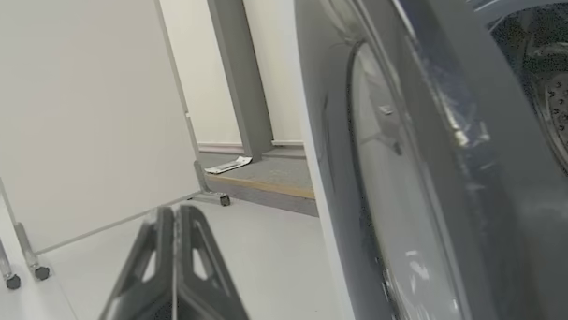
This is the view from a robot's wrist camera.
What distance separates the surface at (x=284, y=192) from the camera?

about 194 cm

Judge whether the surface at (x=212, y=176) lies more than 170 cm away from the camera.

yes

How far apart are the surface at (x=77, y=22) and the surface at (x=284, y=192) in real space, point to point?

about 115 cm

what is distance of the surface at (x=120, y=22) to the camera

about 198 cm

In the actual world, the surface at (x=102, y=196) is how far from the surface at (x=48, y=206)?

about 26 cm

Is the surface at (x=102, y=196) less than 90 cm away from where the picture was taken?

no

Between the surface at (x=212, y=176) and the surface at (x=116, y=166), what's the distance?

about 48 cm

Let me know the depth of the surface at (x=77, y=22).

about 185 cm

